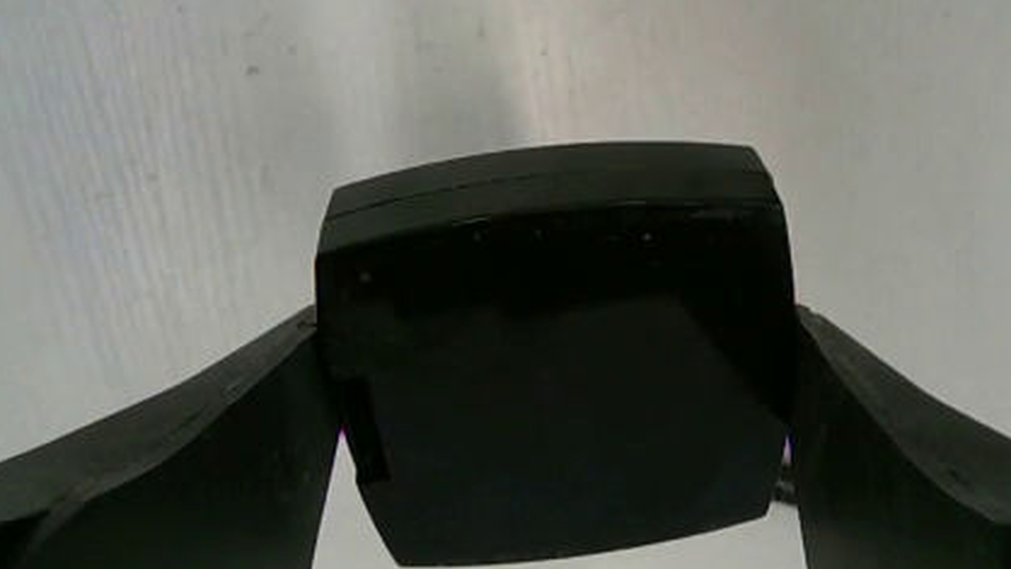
<question>Give me the range from the camera to the black square compact at (555, 347). I need it in inches.</question>
<answer>5 inches</answer>
<question>will need to grip the black square compact at (555, 347), how wide is it
I need it in inches.</question>
<answer>3 inches</answer>
